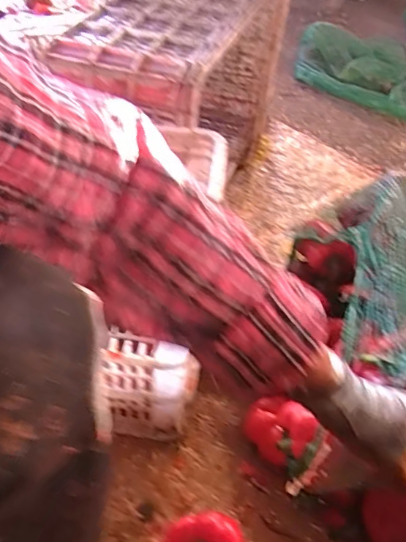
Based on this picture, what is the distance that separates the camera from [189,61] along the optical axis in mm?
758

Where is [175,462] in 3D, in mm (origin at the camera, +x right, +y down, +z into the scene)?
(-38, 260, 688)

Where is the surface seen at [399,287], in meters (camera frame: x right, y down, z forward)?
(0.238, 0.018, 0.608)

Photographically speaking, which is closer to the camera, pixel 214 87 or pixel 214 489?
pixel 214 489

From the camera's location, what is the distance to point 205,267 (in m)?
0.336

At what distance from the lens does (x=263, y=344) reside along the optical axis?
1.199 ft

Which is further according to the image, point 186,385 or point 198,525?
point 186,385

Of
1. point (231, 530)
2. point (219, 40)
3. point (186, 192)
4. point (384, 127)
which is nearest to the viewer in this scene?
point (186, 192)

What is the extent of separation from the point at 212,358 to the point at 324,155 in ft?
3.414

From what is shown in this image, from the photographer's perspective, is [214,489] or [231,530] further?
[214,489]

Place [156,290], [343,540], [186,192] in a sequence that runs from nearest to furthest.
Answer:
1. [186,192]
2. [156,290]
3. [343,540]

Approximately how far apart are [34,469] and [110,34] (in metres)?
0.830

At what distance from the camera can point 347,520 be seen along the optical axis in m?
0.640

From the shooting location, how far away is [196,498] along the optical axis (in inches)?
25.99

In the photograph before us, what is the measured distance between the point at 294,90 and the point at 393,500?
4.229 ft

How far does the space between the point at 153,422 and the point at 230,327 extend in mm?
380

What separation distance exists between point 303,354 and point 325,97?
1.366 metres

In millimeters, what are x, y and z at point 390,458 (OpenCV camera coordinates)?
(144, 143, 394)

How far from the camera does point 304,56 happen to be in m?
1.671

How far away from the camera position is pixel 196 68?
29.55 inches

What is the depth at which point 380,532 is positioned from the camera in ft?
2.011

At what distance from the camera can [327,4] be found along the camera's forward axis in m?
2.238

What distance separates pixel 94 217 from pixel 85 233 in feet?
0.037
